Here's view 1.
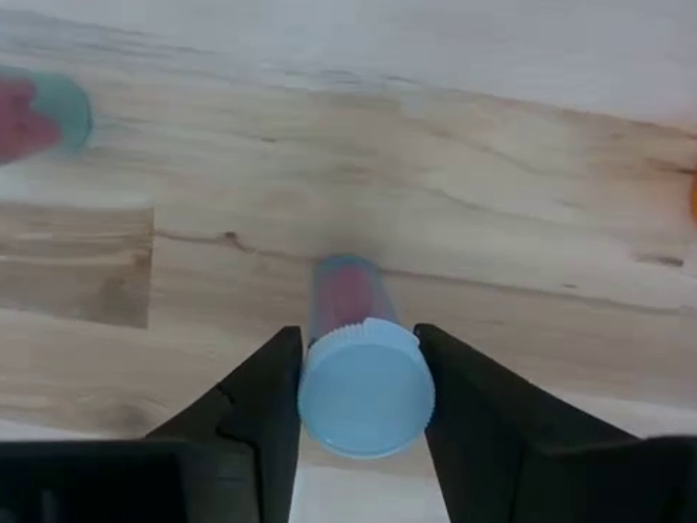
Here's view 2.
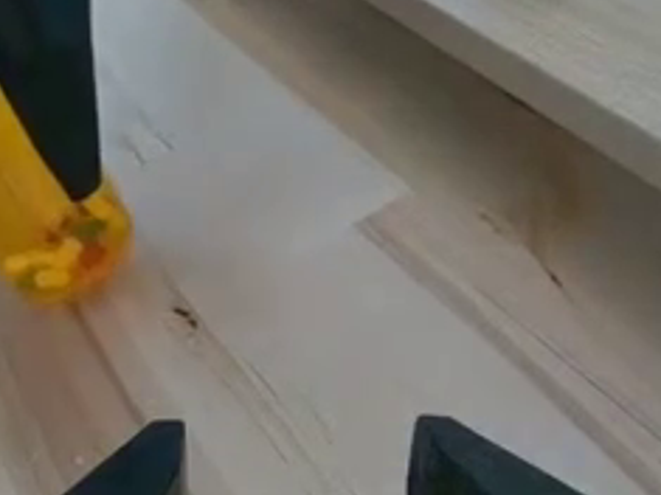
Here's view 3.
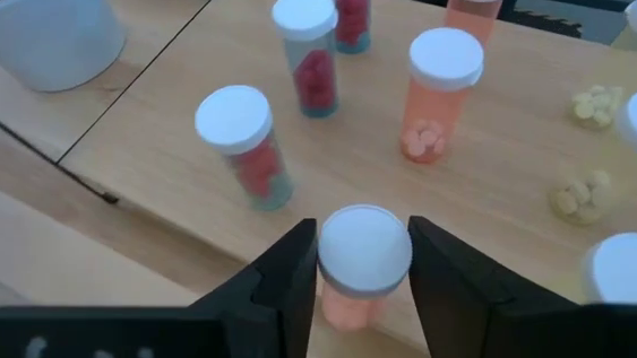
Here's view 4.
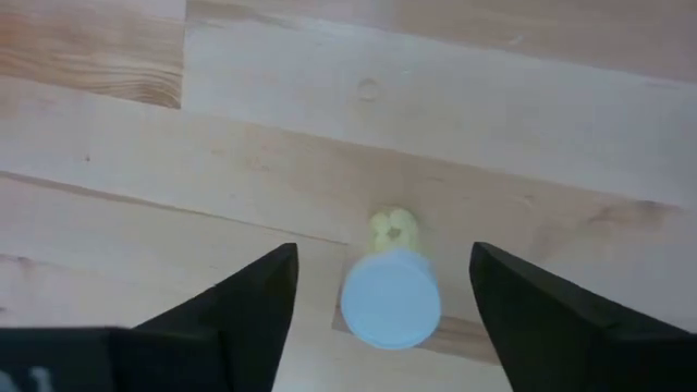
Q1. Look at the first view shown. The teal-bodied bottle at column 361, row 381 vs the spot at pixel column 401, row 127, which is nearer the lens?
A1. teal-bodied bottle at column 361, row 381

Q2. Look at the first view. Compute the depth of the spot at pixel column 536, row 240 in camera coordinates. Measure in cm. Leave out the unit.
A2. 14.5

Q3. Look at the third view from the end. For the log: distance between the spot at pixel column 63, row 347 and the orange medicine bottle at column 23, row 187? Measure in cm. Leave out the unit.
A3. 4.8

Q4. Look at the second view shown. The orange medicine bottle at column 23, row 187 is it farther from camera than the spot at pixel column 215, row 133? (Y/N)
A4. N

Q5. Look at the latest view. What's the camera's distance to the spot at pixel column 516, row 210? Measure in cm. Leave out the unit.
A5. 14.8

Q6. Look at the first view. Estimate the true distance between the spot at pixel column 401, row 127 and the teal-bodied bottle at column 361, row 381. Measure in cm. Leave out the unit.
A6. 7.5

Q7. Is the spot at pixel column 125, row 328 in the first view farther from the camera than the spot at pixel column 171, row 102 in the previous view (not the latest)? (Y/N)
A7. N

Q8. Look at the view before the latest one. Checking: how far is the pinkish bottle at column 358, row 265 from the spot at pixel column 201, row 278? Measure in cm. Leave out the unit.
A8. 15.5

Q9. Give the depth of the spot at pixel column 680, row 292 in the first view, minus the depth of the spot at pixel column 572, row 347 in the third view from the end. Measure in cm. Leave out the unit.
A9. -6.2

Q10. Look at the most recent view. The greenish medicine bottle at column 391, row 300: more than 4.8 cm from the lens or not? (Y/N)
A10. Y

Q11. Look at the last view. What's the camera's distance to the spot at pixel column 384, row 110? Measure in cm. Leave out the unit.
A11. 14.3

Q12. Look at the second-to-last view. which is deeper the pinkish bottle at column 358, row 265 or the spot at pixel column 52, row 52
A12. spot at pixel column 52, row 52

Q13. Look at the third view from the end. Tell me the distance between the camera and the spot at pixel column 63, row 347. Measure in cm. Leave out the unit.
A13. 24.1

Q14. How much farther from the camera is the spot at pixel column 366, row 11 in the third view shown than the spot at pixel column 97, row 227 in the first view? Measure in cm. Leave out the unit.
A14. 6.5

